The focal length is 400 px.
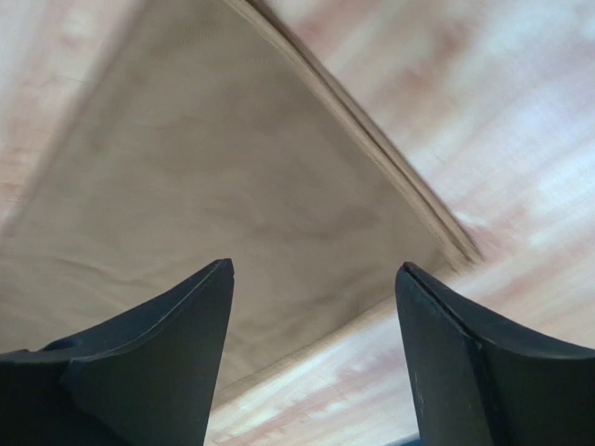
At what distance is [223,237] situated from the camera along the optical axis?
0.930ft

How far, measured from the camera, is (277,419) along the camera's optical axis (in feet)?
1.153

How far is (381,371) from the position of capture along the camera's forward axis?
28.8cm

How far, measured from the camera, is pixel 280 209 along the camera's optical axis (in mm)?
258

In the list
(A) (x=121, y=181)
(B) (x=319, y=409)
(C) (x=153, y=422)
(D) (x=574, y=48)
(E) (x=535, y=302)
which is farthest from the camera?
(B) (x=319, y=409)

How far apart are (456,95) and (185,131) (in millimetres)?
163

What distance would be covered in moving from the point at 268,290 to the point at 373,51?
173 mm

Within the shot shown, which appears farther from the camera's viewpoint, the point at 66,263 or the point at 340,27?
the point at 66,263

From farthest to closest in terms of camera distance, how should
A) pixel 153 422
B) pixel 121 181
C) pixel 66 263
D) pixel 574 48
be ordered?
1. pixel 66 263
2. pixel 121 181
3. pixel 574 48
4. pixel 153 422

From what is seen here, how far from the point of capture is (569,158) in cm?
19.1

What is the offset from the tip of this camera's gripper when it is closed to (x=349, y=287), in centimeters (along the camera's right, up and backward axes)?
(3.0, -2.7, -11.7)

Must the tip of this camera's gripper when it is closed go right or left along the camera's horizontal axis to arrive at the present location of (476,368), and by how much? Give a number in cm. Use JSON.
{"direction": "right", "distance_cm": 2.7}

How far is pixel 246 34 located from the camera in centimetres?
21.8

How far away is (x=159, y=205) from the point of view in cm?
29.1

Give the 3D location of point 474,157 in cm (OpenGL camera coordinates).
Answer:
(9.3, 3.5, -20.6)

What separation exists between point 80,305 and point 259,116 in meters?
0.262

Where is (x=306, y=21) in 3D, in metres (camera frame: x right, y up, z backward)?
(0.005, 0.104, -0.205)

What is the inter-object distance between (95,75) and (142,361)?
244 millimetres

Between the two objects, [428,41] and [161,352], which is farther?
[428,41]

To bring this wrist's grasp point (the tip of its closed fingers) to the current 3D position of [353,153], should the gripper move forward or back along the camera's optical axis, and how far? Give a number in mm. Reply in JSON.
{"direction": "forward", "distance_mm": 77}

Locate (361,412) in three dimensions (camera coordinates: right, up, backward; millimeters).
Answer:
(51, -150, -314)

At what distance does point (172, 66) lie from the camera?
241 mm

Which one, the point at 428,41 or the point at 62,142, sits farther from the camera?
the point at 62,142

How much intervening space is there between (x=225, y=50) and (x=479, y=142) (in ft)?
0.483

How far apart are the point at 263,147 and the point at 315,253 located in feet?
0.251

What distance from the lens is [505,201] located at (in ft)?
0.688

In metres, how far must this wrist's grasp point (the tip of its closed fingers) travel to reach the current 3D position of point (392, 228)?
0.104
